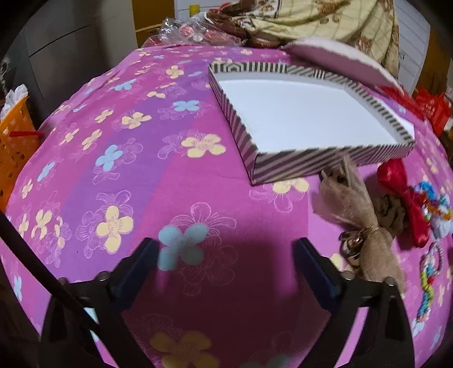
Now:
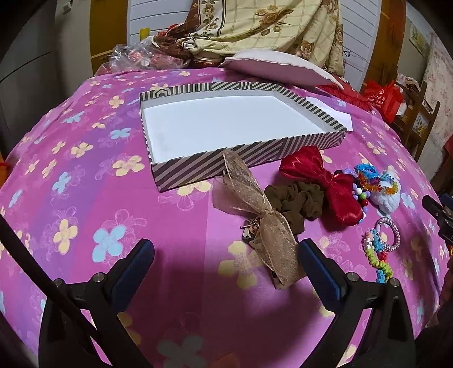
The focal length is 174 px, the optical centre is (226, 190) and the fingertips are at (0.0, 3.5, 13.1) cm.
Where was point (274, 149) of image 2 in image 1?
[367, 155]
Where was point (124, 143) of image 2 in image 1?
[193, 118]
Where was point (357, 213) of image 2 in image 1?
[426, 236]
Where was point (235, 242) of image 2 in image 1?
[334, 255]
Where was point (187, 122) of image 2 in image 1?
[268, 104]
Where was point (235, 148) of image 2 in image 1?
[344, 149]
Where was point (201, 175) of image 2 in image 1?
[301, 172]
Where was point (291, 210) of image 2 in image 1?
[385, 226]
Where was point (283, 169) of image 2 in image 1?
[381, 181]
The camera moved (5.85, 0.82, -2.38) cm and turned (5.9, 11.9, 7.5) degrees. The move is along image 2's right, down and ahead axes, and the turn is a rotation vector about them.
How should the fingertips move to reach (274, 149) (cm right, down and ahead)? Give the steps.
Same point in image 1: (367, 155)
Lens distortion: too large to triangulate
Depth ≈ 19.5 cm
Right of the camera ≈ 5.6 cm
Down from the camera ≈ -4.8 cm
From the fingertips = (right, down, depth) − fingertips = (5.6, -4.8, 19.5) − (0.0, 3.5, 13.1) = (5.6, -8.3, 6.4) cm
Would closing now pinch that exact spot? no
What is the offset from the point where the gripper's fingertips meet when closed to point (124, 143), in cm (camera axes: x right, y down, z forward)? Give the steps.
Same point in image 1: (193, 118)
Lens distortion: too large to triangulate
Depth ≈ 21.5 cm
Right of the camera ≈ -14.8 cm
Down from the camera ≈ -6.7 cm
From the fingertips = (right, down, depth) − fingertips = (-14.8, -6.7, 21.5) − (0.0, 3.5, 13.1) = (-14.8, -10.2, 8.4) cm
Would closing now pinch that exact spot? no
